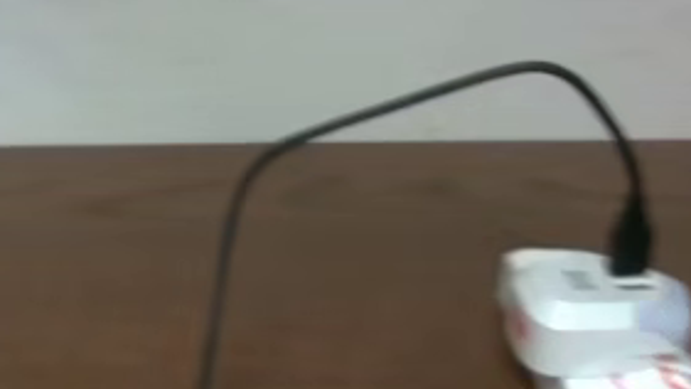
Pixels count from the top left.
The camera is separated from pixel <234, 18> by 576 mm.
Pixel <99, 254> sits 474 mm from the camera.
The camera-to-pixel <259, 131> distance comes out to 614 mm.
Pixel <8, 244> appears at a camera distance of 482 mm.
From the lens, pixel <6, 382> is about 364 mm away.
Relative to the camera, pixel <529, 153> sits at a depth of 606 mm.
